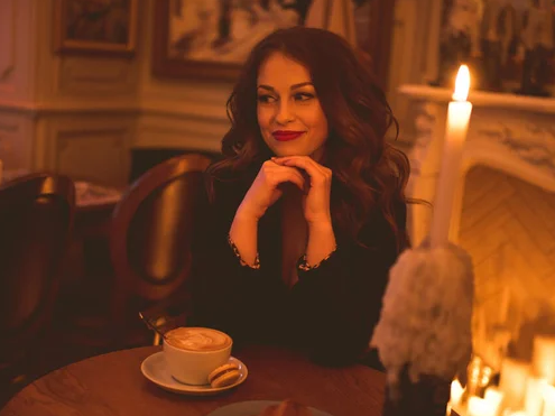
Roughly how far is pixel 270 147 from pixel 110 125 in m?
2.69

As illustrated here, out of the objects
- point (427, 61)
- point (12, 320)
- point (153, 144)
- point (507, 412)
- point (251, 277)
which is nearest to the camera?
point (251, 277)

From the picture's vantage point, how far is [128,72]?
158 inches

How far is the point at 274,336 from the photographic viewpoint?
140 cm

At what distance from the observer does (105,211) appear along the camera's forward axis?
2526 mm

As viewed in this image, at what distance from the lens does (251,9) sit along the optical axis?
3784mm

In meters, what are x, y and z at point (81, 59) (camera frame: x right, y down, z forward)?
(-1.01, -0.76, 3.70)

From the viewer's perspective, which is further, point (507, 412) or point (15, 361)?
point (507, 412)

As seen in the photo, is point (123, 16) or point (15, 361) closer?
point (15, 361)

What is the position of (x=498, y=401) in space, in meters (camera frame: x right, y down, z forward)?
(0.82, 0.72, 2.74)

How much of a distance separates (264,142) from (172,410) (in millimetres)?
689

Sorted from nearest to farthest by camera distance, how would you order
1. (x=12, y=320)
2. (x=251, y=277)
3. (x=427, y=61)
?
(x=251, y=277) → (x=12, y=320) → (x=427, y=61)

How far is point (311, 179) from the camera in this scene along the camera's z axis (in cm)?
135

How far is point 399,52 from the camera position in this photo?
3.52 metres

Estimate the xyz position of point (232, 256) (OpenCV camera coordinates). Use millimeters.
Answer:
(-86, 93, 1398)

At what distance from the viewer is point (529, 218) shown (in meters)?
2.88

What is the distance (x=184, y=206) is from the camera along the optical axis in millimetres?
2176

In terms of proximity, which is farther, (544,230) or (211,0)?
(211,0)

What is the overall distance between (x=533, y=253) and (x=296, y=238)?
5.55 ft

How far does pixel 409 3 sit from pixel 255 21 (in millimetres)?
809

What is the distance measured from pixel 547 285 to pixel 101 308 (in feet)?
5.67

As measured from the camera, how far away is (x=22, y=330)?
185cm

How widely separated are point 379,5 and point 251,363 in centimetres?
261
